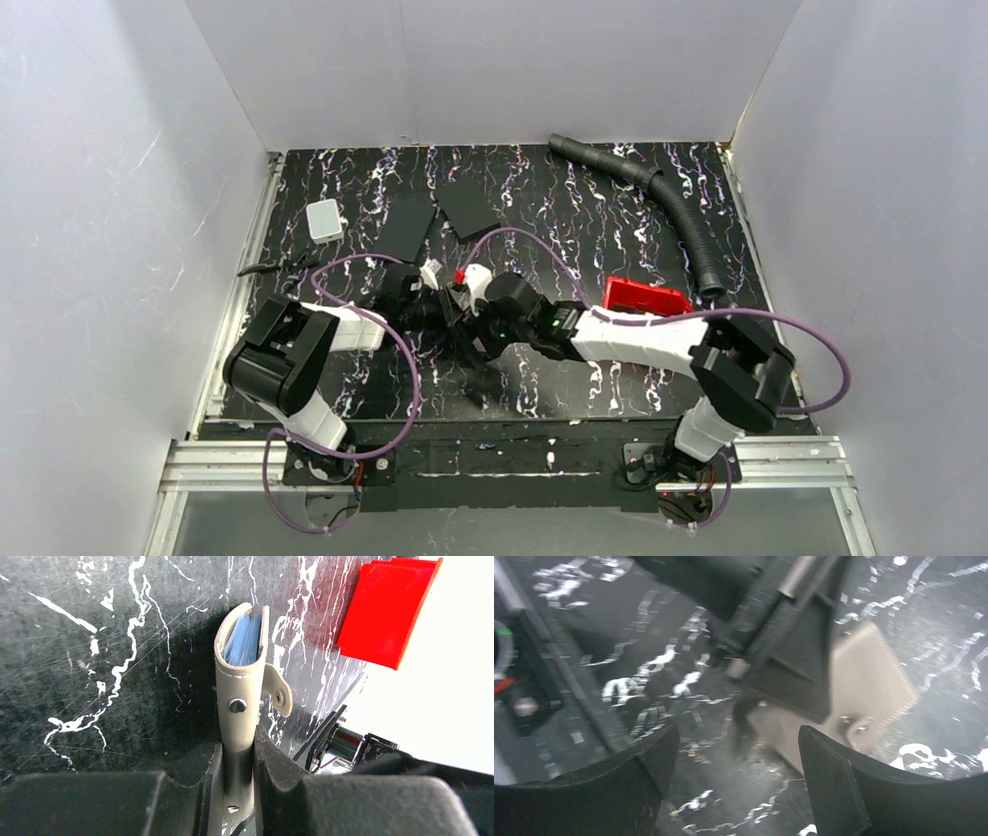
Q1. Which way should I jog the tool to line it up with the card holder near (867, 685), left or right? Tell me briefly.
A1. That's right.

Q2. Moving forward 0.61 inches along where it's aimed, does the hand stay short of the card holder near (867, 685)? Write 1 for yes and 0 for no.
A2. 1

